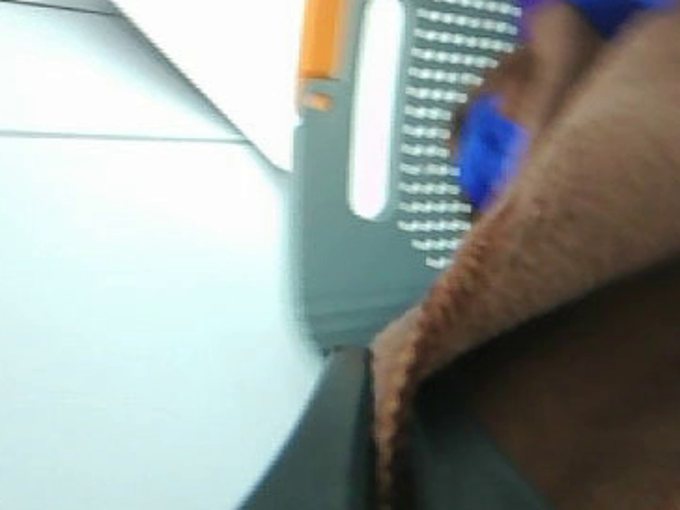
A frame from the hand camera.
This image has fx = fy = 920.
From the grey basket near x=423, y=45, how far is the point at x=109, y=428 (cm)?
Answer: 26.0 cm
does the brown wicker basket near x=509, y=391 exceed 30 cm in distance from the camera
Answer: I can't tell, because I don't see any brown wicker basket.
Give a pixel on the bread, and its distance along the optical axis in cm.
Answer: I can't see the bread here.
